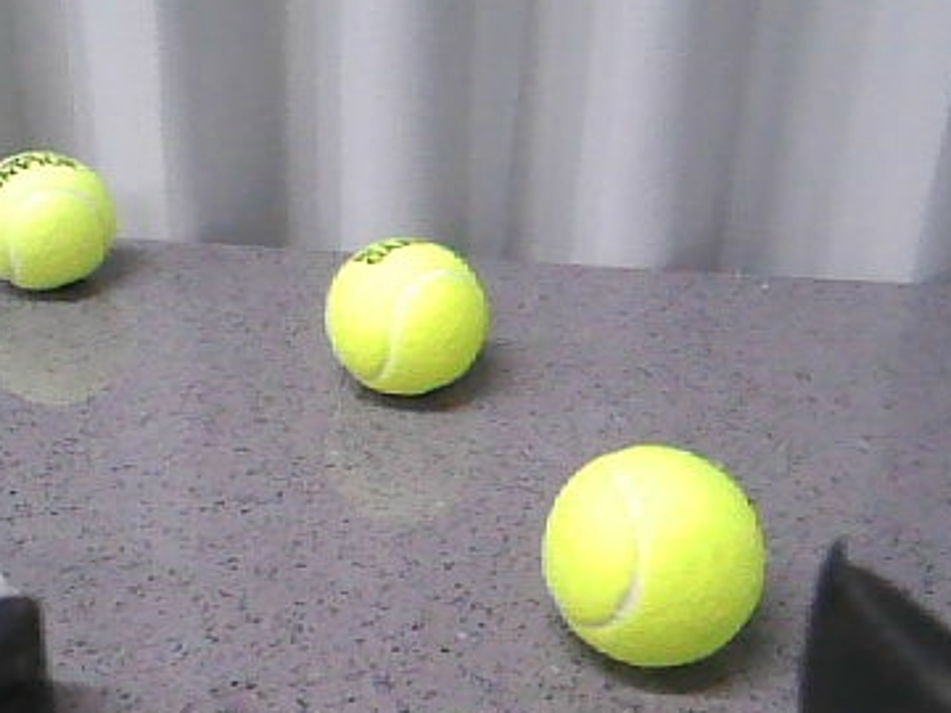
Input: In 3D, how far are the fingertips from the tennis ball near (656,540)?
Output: Roughly 27.0 centimeters.
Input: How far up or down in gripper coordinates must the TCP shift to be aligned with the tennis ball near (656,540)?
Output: 12.1 centimeters down.
